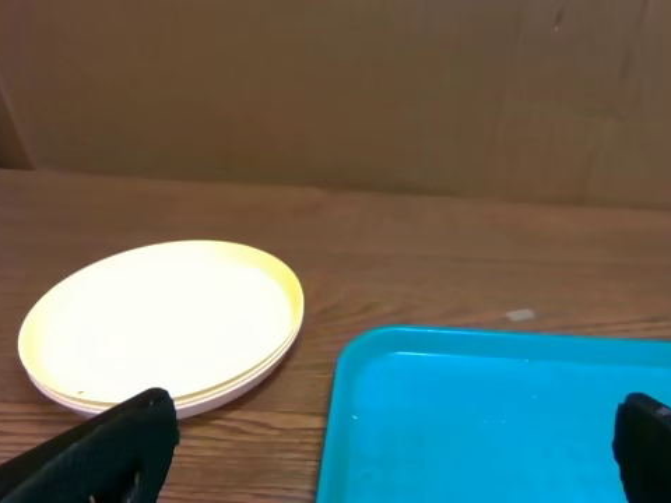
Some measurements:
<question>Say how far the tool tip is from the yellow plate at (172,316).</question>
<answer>30.3 cm</answer>
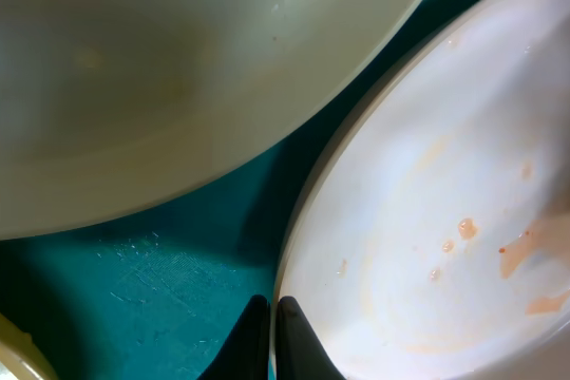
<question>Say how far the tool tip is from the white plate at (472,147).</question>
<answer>8.2 cm</answer>
